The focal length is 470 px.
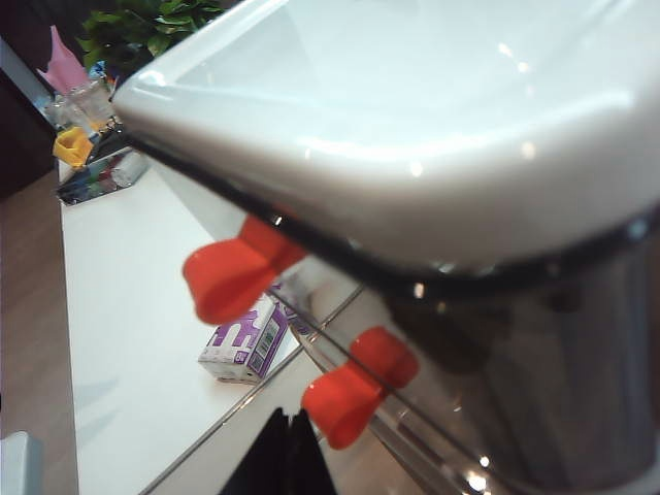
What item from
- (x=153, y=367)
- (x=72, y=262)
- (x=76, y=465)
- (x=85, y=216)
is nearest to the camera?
(x=76, y=465)

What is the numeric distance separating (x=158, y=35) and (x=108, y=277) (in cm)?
41.3

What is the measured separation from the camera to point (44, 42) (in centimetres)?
299.3

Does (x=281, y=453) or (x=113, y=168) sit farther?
(x=113, y=168)

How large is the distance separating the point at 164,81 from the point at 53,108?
156.8cm

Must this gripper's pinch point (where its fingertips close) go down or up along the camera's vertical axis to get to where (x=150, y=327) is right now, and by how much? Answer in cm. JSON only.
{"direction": "down", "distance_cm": 5.1}

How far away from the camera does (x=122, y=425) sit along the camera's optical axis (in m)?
0.41

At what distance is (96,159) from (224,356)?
0.80 metres

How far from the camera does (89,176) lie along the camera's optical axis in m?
0.94

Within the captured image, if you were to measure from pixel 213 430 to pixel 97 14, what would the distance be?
0.76m

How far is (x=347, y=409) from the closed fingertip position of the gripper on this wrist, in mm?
21

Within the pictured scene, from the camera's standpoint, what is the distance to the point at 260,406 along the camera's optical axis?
35.8 centimetres

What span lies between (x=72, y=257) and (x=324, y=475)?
0.80 meters

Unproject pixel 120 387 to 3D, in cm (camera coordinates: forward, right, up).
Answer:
(45.4, -20.8, -13.6)

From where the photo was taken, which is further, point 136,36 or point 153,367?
point 136,36

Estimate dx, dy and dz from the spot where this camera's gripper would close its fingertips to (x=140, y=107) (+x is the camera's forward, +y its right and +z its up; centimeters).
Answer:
(0.3, -3.2, 6.6)

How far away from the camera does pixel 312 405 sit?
4.62 inches

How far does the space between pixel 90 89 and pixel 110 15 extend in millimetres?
474

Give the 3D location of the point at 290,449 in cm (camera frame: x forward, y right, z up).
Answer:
(8.8, -0.9, -3.8)

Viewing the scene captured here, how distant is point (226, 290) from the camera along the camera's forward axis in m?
0.09

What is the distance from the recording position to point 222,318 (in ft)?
0.29

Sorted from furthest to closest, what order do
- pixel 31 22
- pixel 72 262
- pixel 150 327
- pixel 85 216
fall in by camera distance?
pixel 31 22
pixel 85 216
pixel 72 262
pixel 150 327

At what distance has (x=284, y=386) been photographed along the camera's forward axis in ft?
1.19

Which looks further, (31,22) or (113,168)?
(31,22)

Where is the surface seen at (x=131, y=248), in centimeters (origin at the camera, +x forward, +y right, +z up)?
(68.7, -29.8, -0.3)

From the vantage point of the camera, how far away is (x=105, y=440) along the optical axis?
0.41m
